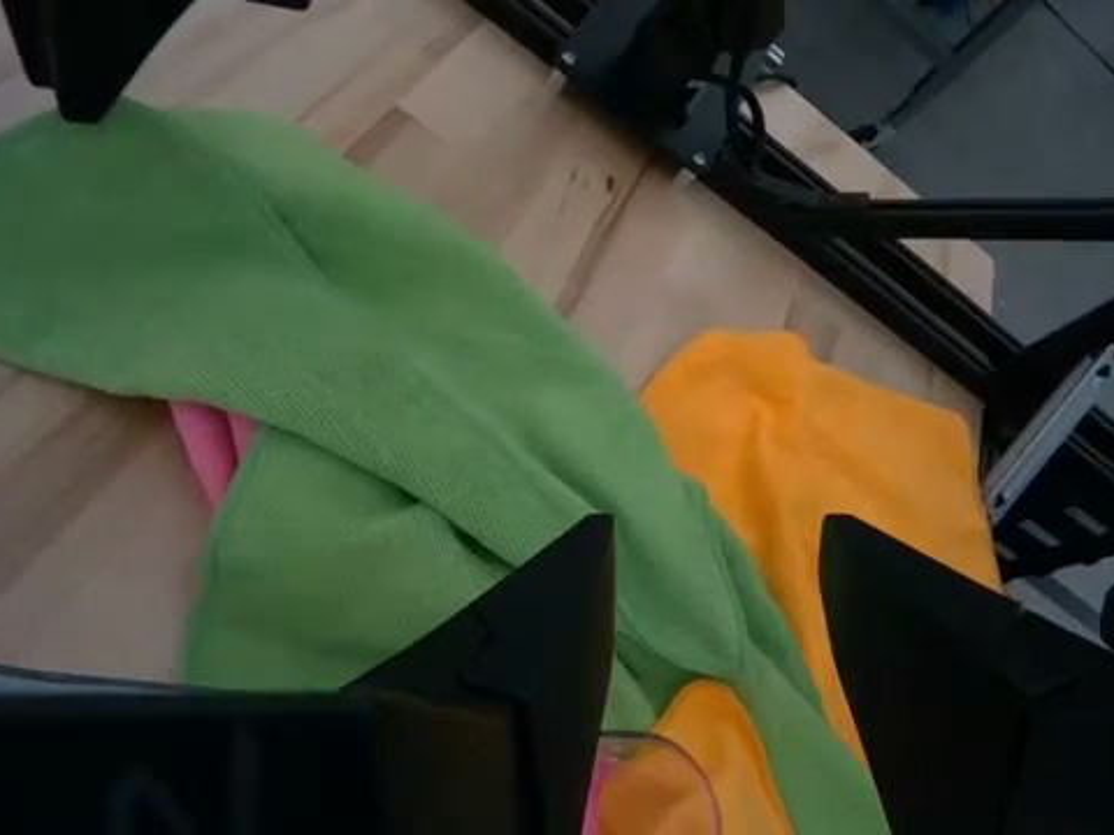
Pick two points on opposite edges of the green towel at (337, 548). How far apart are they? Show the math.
True span: about 22.8 cm
Edges: (187, 665), (591, 353)
Span in pixels = sqrt((591 - 187)^2 + (665 - 353)^2) = 510 px
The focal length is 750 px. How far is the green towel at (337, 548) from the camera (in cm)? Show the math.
Distance = focal length * true span / span in pixels = 750 * 22.8 / 510 = 33.5 cm
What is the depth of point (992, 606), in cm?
7.5
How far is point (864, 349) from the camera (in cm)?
56.1
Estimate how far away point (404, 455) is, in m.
0.304
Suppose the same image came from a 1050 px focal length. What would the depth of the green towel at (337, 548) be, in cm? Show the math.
Distance = focal length * true span / span in pixels = 1050 * 22.8 / 510 = 46.9 cm
